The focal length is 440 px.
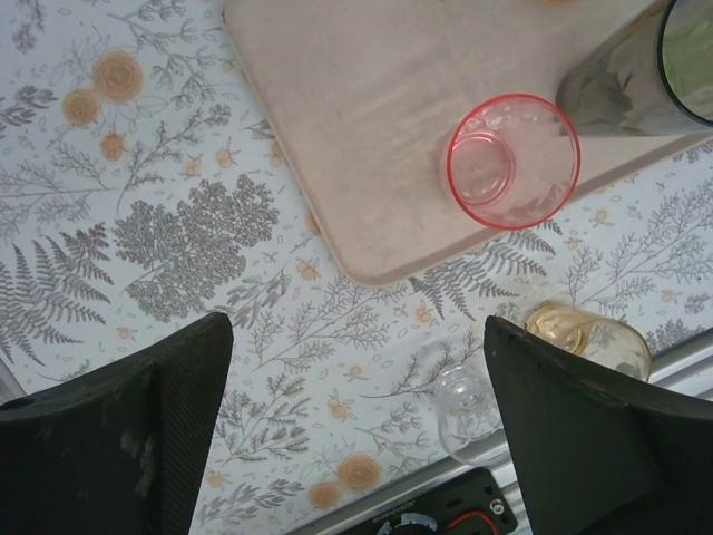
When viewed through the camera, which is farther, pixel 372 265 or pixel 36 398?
pixel 372 265

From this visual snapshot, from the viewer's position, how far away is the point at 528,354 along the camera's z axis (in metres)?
0.109

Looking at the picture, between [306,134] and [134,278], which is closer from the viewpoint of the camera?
[306,134]

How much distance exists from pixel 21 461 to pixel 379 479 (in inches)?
15.89

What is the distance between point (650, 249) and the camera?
1.226ft

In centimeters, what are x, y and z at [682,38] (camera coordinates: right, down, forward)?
(19.8, -13.8, 25.9)

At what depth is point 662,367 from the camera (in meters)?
0.392

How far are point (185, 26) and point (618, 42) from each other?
0.311 metres

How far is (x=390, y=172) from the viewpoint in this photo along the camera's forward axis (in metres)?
0.362

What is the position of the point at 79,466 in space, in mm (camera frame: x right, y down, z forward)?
(-43, 31, 68)

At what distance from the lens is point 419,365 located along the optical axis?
393 mm

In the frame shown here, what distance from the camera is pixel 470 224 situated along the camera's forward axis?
369mm

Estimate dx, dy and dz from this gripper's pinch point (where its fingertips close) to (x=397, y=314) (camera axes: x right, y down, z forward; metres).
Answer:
(0.038, 0.022, 0.236)

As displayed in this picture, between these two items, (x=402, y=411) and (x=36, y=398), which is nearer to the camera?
(x=36, y=398)

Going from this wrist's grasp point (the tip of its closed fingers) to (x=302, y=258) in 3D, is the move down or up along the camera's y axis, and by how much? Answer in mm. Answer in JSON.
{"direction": "up", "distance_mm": 28}

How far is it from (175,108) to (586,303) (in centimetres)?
38.8

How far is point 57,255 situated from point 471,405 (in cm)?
39.2

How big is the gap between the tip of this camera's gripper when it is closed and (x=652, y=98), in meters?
0.208

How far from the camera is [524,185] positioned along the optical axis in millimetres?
358

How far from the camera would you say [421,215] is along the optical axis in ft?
1.208

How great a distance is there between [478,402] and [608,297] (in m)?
0.148

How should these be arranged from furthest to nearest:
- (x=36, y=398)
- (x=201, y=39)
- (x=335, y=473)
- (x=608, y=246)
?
(x=335, y=473) > (x=608, y=246) > (x=201, y=39) > (x=36, y=398)

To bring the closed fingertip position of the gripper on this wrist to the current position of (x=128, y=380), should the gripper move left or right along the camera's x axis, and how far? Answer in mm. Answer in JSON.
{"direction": "left", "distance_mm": 46}

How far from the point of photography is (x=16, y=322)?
38.9 centimetres

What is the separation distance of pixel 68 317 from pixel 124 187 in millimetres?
129

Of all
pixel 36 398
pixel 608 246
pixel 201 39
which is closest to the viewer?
pixel 36 398

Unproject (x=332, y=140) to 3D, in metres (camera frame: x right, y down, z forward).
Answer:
(-0.016, -0.104, 0.357)
